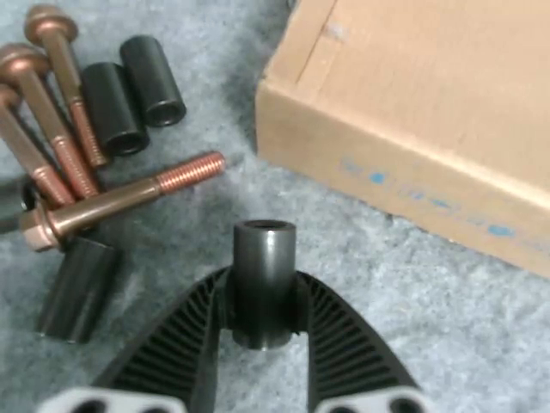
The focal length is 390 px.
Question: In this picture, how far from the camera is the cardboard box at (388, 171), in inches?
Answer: 4.8 in

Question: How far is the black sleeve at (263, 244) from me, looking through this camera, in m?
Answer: 0.109 m

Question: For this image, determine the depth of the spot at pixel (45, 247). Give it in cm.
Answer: 13.1 cm

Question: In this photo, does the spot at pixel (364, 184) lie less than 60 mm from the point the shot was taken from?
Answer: no

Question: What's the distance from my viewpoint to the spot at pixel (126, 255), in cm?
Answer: 14.4 cm

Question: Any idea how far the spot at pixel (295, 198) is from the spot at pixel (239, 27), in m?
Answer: 0.085 m

